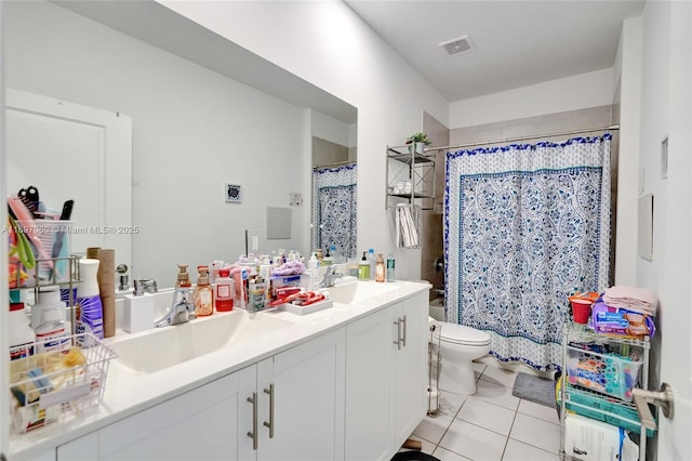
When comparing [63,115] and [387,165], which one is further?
[387,165]

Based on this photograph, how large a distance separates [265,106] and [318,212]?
64 cm

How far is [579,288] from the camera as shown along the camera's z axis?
2.44m

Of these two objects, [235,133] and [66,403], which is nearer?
[66,403]

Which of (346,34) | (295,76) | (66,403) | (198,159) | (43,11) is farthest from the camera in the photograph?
(346,34)

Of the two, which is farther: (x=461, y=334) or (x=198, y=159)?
(x=461, y=334)

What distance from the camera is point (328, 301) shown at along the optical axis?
148 cm

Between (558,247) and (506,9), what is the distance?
1699mm

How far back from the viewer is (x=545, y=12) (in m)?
2.18

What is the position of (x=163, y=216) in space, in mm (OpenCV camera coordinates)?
(-680, -50, 1235)

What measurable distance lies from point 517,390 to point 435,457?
106 cm

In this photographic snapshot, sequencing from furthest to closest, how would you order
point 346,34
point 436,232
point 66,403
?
point 436,232 > point 346,34 > point 66,403

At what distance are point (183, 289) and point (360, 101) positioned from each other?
165 centimetres

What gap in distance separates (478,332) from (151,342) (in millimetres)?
2154

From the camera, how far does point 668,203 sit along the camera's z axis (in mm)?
637

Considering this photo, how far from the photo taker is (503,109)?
339cm

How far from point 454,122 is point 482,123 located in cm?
31

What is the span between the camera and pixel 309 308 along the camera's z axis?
1.37m

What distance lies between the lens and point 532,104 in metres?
3.25

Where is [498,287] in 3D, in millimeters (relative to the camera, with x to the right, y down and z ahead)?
(1260, 467, 2727)

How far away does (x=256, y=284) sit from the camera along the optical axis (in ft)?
4.38

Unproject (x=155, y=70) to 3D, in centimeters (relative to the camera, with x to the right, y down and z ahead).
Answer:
(-69, -58, 120)

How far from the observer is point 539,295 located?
2.59m
